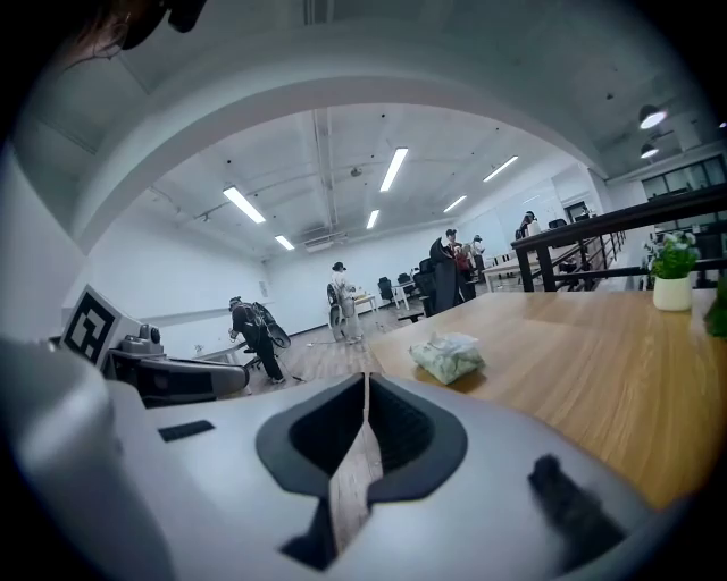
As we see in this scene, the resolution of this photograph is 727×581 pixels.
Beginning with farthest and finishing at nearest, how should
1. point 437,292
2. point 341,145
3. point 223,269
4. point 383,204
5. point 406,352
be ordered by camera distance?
point 383,204, point 223,269, point 341,145, point 437,292, point 406,352

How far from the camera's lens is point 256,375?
114.90 inches

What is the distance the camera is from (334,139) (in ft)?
7.827

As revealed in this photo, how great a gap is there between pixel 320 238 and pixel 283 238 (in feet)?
5.258

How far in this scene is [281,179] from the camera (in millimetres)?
2773

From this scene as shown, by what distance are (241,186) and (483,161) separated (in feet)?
20.363

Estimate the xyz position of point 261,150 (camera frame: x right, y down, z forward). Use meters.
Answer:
(-1.616, -2.158, 1.961)

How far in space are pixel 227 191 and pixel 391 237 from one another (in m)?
4.960

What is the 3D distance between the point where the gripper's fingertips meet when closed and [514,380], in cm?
35.7

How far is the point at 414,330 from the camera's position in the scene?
0.769 metres

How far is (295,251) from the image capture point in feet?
18.913

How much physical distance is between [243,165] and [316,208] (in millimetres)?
2374

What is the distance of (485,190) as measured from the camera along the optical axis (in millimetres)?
4601

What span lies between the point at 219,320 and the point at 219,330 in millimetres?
234

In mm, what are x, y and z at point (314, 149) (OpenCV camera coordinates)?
(-886, -2367, 2335)

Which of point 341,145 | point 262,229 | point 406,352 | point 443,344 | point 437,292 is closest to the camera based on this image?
point 443,344

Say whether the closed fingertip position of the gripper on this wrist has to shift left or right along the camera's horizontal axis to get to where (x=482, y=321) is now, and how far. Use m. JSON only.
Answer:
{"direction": "right", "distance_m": 0.455}

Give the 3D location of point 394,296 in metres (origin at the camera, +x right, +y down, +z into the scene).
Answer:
(0.926, 0.212, 5.696)

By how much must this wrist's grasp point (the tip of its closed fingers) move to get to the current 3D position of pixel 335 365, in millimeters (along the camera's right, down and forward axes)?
(-483, 1130, 2434)

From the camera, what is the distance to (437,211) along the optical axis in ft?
19.151

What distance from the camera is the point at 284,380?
2.438 m

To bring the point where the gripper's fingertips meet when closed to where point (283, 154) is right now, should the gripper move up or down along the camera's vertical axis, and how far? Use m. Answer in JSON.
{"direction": "up", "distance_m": 2.279}

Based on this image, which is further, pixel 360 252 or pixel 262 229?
pixel 360 252

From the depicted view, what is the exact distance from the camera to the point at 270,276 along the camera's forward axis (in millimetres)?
5681

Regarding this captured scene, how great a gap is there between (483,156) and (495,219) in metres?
2.003

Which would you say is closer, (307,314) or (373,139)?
(373,139)

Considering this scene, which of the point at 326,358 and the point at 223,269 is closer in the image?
the point at 326,358
